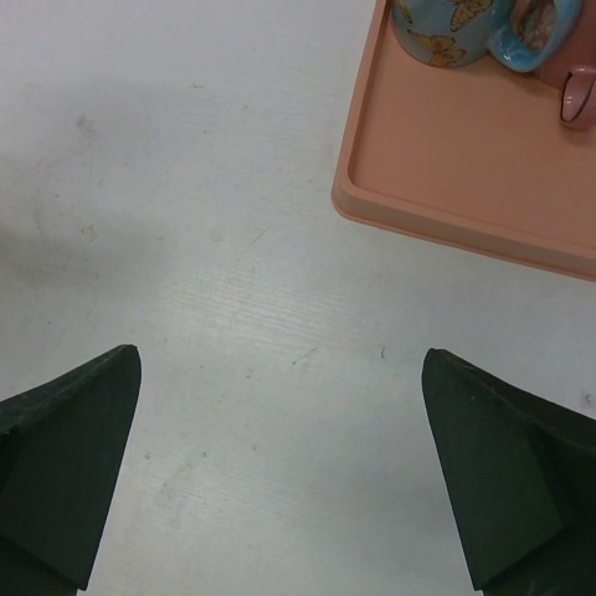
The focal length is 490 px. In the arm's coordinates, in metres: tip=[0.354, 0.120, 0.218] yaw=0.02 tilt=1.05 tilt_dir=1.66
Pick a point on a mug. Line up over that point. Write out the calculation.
Mug: at (443, 31)
Where the gripper would land: (319, 374)
Gap right in the picture ≈ 0.091 m
Gap up in the picture ≈ 0.230 m
Picture right, in the arm's axes = (cos(yaw), sin(yaw)) = (cos(0.02), sin(0.02)) = (1.000, 0.020)
Picture up, in the arm's axes = (-sin(yaw), cos(yaw)) = (-0.020, 1.000)
Move = gap right × picture right + gap up × picture up = 0.091 × (1.000, 0.020) + 0.230 × (-0.020, 1.000) = (0.086, 0.232) m
Target = tip + move = (0.354, 0.120) + (0.086, 0.232) = (0.440, 0.352) m
Distance to move = √(0.086² + 0.232²) = 0.247 m
Lined up before the move (within 0.02 m)? 0.247 ≥ 0.02, so no
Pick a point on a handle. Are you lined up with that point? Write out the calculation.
Handle: at (507, 46)
Where the gripper would land: (319, 374)
Gap right in the picture ≈ 0.139 m
Gap up in the picture ≈ 0.230 m
Picture right, in the arm's axes = (cos(yaw), sin(yaw)) = (cos(0.02), sin(0.02)) = (1.000, 0.020)
Picture up, in the arm's axes = (-sin(yaw), cos(yaw)) = (-0.020, 1.000)
Move = gap right × picture right + gap up × picture up = 0.139 × (1.000, 0.020) + 0.230 × (-0.020, 1.000) = (0.134, 0.233) m
Target = tip + move = (0.354, 0.120) + (0.134, 0.233) = (0.488, 0.353) m
Distance to move = √(0.134² + 0.233²) = 0.269 m
Lined up (within 0.02 m)? 0.269 ≥ 0.02, so no
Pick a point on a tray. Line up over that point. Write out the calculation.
Tray: at (460, 158)
Where the gripper would land: (319, 374)
Gap right in the picture ≈ 0.106 m
Gap up in the picture ≈ 0.158 m
Picture right, in the arm's axes = (cos(yaw), sin(yaw)) = (cos(0.02), sin(0.02)) = (1.000, 0.020)
Picture up, in the arm's axes = (-sin(yaw), cos(yaw)) = (-0.020, 1.000)
Move = gap right × picture right + gap up × picture up = 0.106 × (1.000, 0.020) + 0.158 × (-0.020, 1.000) = (0.103, 0.160) m
Target = tip + move = (0.354, 0.120) + (0.103, 0.160) = (0.457, 0.280) m
Distance to move = √(0.103² + 0.160²) = 0.190 m
Lined up before the move (within 0.02 m)? 0.190 ≥ 0.02, so no
